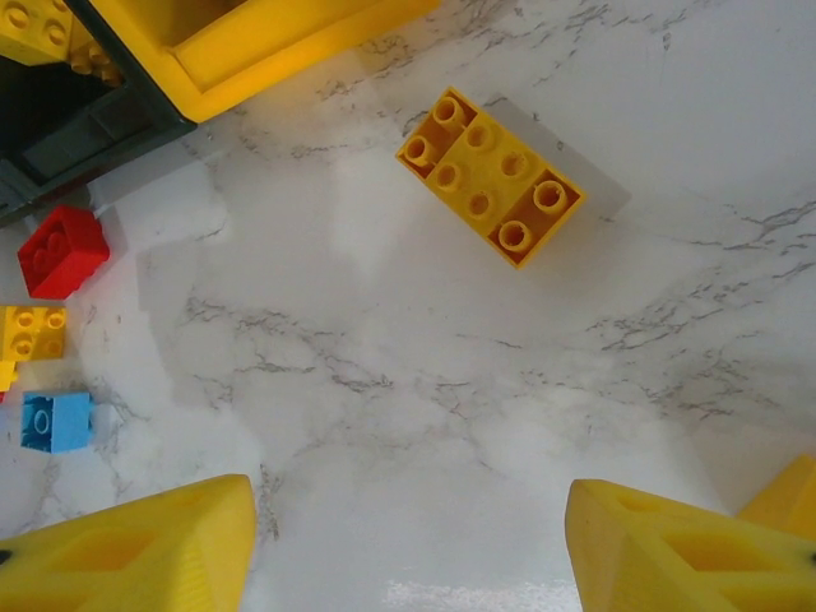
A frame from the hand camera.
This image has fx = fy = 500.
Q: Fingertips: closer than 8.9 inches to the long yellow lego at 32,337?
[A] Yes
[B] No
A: B
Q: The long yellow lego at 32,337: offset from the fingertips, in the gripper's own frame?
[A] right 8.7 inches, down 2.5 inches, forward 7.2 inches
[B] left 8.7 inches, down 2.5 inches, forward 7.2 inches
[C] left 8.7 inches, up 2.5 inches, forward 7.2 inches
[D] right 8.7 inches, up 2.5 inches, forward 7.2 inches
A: B
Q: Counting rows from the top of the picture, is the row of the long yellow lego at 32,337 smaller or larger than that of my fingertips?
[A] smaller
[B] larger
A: A
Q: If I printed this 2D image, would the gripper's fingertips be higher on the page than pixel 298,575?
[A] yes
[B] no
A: A
